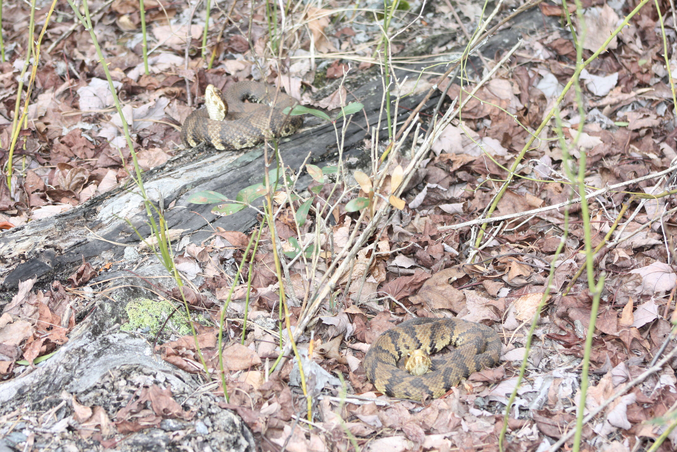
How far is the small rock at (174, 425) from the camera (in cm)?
228.5
